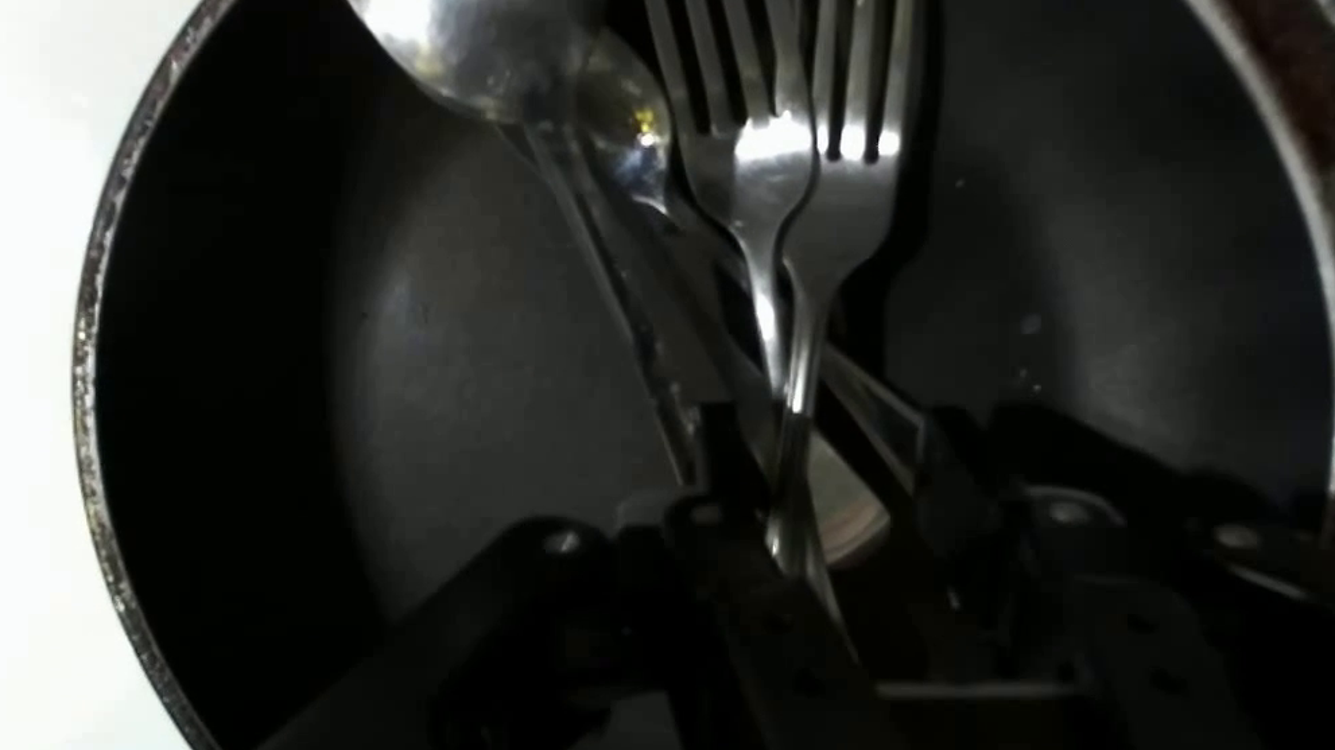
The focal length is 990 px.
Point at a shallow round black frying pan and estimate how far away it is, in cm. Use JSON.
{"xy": [357, 387], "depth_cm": 19.6}
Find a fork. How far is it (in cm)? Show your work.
Pixel: (835, 234)
Edge pixels: (792, 220), (886, 231)
Apparent size = √((886 - 792)² + (231 - 220)²) = 95 px
Physical size ≈ 1.6 cm
Distance = focal length × physical size / apparent size = 990 × 1.6 / 95 = 16.7 cm
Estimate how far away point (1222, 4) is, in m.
0.144
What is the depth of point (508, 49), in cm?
15.7
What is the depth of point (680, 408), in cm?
17.2
